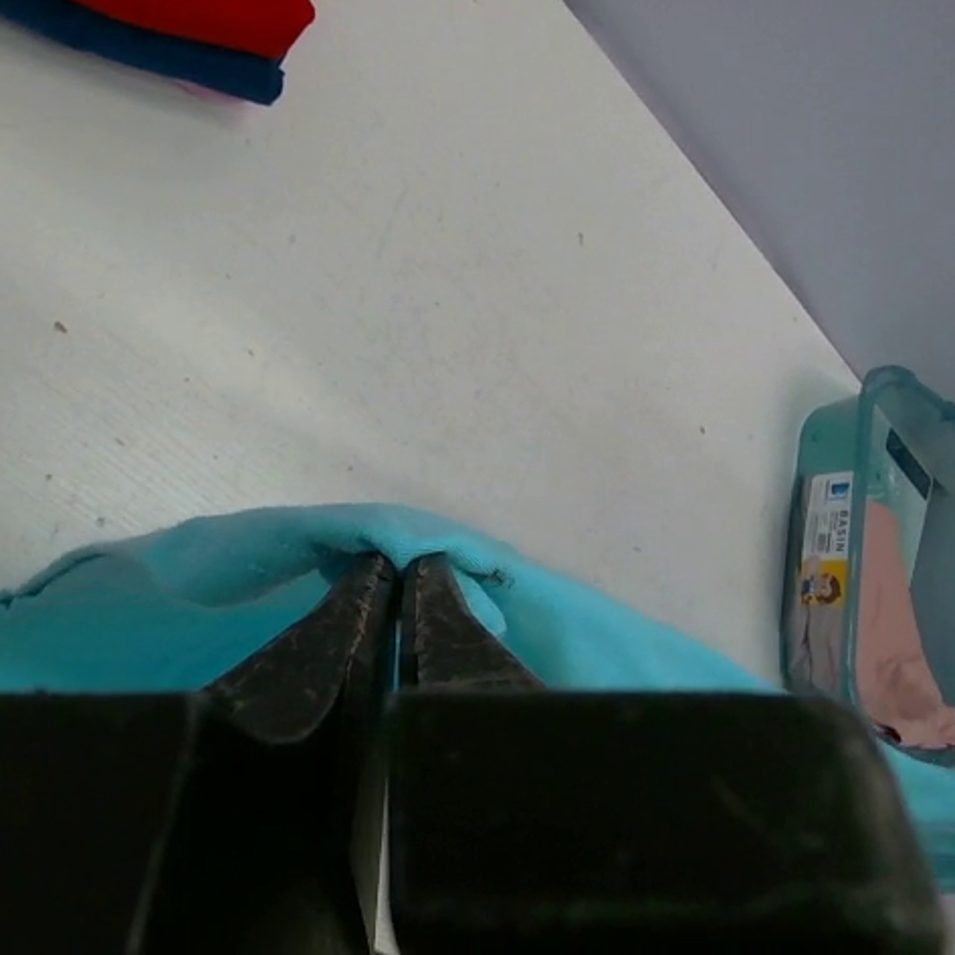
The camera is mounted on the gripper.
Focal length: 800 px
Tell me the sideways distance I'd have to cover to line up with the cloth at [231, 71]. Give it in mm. From here, 108 millimeters left.
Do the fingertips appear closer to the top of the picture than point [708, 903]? Yes.
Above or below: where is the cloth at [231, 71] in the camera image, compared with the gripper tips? The cloth at [231, 71] appears above the gripper tips in the camera image.
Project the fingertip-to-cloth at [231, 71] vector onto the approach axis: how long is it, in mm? 363 millimeters.
